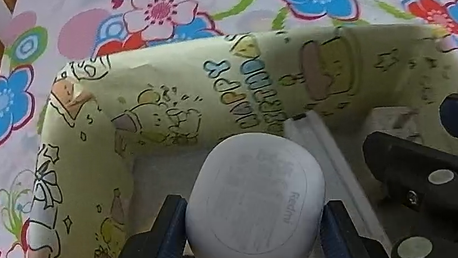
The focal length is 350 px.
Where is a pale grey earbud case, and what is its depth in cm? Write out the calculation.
Pixel: (257, 206)
Edge pixels: (190, 194), (319, 224)
Span in the image = sqrt((319 - 190)**2 + (224 - 194)**2) = 132 px
Actual span ~ 4.3 cm
Distance from the camera = focal length * actual span / span in the image = 350 * 4.3 / 132 = 11.4 cm
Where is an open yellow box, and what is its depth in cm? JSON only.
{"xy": [192, 93], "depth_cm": 16.5}
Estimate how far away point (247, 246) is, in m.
0.100
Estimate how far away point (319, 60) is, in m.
0.159
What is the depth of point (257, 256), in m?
0.099
